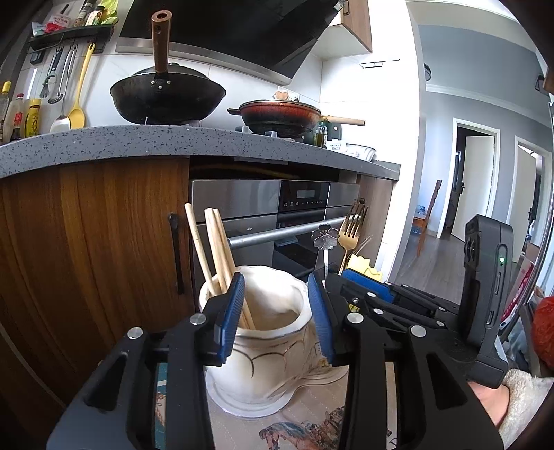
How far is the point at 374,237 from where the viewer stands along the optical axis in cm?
100.2

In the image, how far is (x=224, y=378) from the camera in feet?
0.43

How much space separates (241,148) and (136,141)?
0.17 metres

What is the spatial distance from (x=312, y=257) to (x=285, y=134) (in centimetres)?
45.4

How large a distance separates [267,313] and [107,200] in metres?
0.27

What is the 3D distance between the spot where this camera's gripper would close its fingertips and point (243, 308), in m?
0.05

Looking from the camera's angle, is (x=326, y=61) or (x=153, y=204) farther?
(x=326, y=61)

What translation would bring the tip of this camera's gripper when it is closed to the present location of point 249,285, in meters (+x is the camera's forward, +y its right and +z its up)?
(0.053, -0.021, -0.017)

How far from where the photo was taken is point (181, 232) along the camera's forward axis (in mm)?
339

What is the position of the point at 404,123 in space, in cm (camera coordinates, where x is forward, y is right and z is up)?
(87.9, 68.9, 54.8)

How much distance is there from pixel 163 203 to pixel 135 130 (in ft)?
0.41

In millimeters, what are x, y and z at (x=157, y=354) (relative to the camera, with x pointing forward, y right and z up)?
(65, -47, -51)

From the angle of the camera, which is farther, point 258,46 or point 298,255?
point 258,46

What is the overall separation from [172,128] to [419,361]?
33.5cm

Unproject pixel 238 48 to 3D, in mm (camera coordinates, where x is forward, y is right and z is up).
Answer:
(698, -159, 804)

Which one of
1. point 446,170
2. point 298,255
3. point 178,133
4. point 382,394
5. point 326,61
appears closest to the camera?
point 382,394

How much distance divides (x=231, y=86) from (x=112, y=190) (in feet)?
2.83

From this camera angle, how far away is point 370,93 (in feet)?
3.19

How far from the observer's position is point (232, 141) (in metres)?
0.32

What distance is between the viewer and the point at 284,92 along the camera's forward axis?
2.456ft

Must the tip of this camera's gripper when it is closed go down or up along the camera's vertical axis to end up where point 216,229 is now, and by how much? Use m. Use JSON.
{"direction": "up", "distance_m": 0.033}

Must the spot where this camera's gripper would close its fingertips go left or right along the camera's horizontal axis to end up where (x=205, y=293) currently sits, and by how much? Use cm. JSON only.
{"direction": "left", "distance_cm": 5.1}

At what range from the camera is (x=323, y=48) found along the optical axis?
991mm

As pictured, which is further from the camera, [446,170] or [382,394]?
[446,170]

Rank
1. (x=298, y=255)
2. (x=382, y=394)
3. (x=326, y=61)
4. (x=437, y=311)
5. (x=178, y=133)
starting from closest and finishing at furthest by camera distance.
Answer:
(x=382, y=394)
(x=437, y=311)
(x=178, y=133)
(x=298, y=255)
(x=326, y=61)

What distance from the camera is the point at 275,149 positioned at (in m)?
0.39

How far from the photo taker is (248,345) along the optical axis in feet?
0.40
